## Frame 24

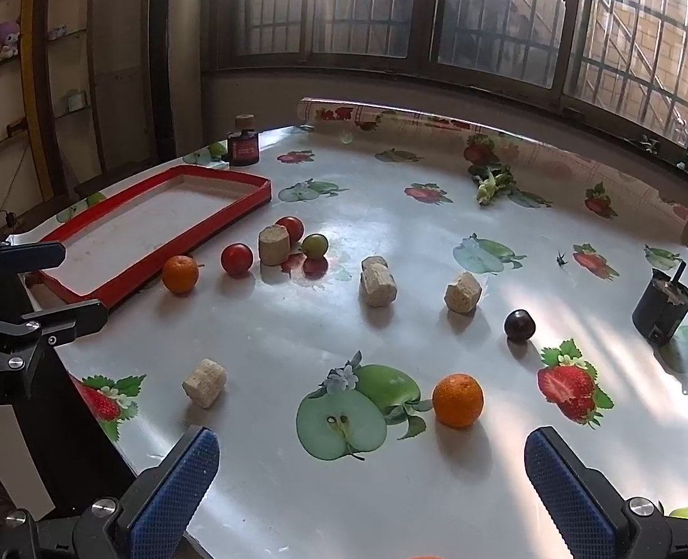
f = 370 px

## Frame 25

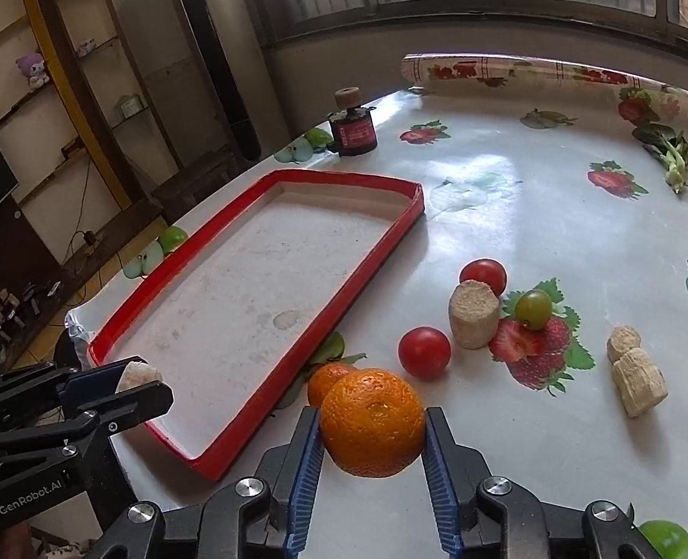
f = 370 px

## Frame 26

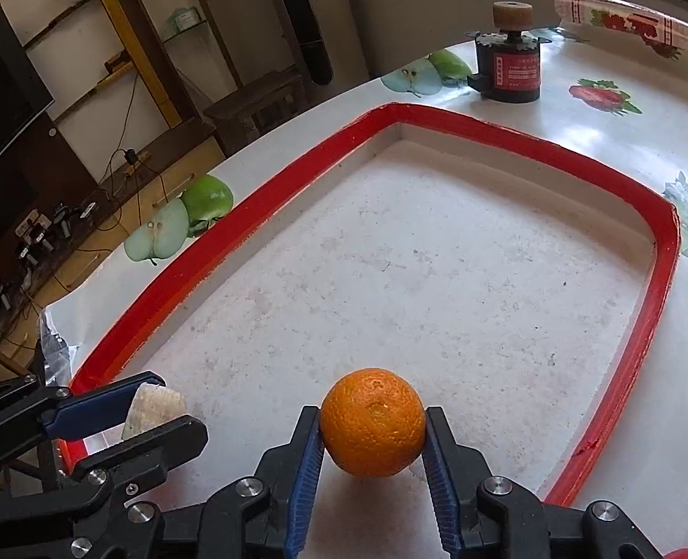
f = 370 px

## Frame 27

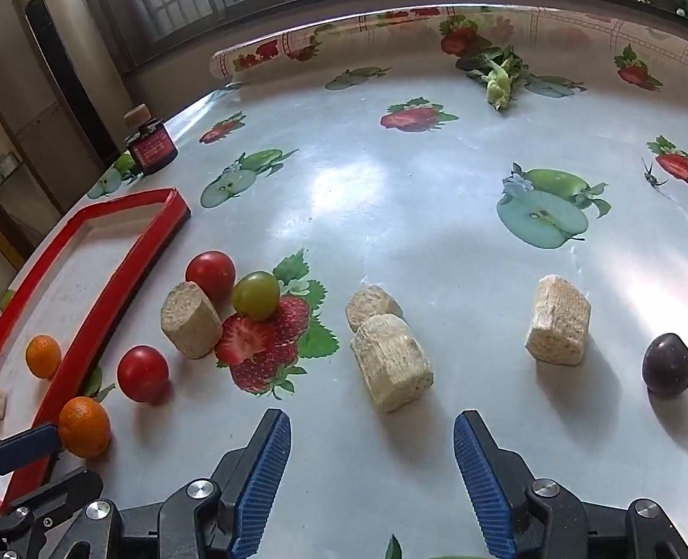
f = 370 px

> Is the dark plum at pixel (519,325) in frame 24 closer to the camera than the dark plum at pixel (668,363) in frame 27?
No.
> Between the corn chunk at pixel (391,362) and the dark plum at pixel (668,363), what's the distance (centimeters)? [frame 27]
~12.3 cm.
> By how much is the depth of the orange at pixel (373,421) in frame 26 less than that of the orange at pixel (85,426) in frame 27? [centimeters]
5.8 cm.
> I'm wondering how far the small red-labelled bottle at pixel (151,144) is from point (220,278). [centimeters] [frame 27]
~31.9 cm.
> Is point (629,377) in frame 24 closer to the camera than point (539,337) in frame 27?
No.
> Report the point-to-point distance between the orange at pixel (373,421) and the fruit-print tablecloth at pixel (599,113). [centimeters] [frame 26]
~31.9 cm.
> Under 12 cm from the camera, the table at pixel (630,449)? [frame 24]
No.
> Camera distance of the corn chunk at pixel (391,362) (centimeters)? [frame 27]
~14.0 cm.
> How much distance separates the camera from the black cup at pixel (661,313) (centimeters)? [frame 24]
~28.1 cm.
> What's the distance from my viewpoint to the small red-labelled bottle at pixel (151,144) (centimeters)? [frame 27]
~41.0 cm.
